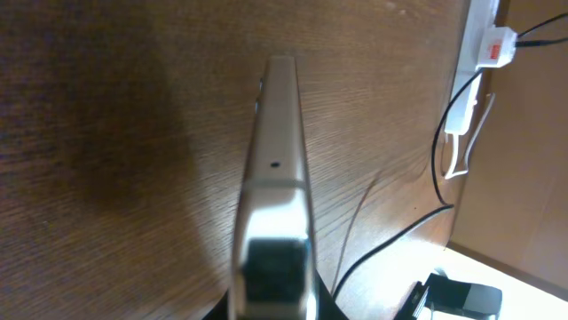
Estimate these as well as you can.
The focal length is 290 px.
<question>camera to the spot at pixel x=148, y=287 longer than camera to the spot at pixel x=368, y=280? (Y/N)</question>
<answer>N</answer>
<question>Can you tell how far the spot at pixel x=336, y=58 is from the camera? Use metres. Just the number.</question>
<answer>0.182</answer>
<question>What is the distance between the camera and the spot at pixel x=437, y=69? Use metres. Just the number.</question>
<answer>0.353</answer>
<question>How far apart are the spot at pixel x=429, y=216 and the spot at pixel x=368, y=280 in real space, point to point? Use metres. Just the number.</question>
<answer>0.242</answer>
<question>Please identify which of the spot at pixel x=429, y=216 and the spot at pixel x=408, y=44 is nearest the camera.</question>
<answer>spot at pixel x=408, y=44</answer>
